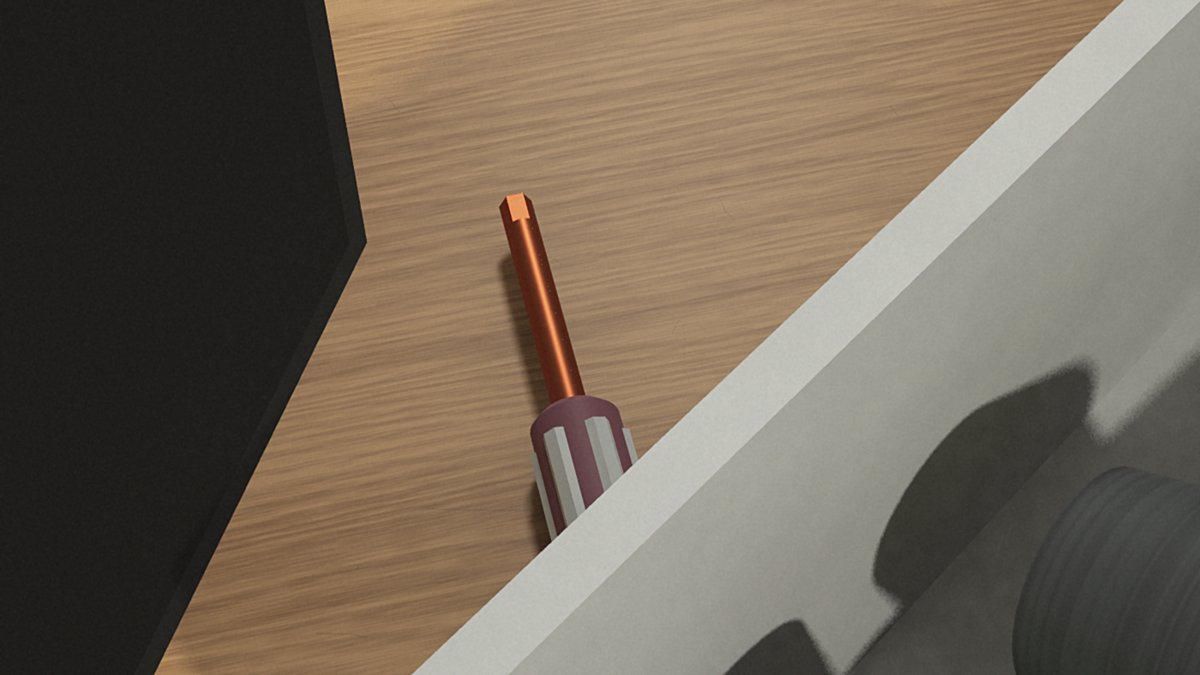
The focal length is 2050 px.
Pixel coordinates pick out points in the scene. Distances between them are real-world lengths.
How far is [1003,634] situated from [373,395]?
0.181 m

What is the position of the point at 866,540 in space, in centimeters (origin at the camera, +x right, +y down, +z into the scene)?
(5.9, 4.5, 45.1)

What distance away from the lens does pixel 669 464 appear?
35.1 centimetres

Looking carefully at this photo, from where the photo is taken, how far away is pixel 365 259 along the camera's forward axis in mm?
593

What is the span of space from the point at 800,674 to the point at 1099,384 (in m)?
0.128

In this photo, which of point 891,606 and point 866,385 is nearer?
point 866,385

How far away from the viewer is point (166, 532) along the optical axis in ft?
1.324

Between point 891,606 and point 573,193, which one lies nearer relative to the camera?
point 891,606

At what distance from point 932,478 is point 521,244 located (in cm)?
15.7

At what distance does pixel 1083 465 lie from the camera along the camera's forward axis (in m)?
0.545

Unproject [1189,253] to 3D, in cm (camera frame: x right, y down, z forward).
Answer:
(15.4, -2.2, 53.6)

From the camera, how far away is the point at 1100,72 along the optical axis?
40.2cm

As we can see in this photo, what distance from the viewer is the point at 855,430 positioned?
0.398 meters

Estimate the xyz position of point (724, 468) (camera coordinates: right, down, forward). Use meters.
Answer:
(0.021, 0.023, 0.352)

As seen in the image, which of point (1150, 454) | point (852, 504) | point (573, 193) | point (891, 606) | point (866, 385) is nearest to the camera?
point (866, 385)

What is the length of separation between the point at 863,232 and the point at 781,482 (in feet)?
0.741

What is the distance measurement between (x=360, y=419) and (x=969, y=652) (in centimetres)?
17.5

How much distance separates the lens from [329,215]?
450 millimetres

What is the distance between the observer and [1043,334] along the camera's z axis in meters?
0.468

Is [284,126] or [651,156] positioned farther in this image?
[651,156]

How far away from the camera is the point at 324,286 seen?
0.458m

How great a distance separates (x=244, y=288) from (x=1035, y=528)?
0.230 m

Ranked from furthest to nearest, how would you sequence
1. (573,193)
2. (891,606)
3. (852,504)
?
1. (573,193)
2. (891,606)
3. (852,504)
